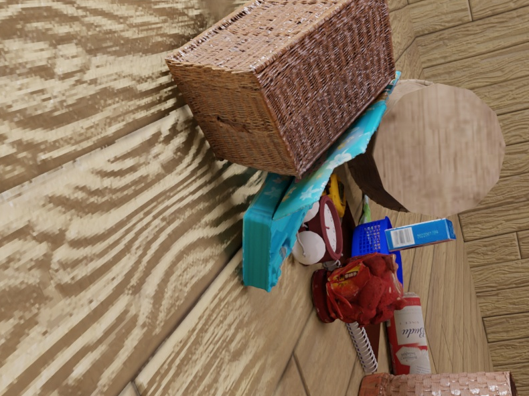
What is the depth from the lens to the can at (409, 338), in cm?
109.0
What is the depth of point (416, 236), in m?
0.90
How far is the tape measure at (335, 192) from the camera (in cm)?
89.2
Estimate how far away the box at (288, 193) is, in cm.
61.9
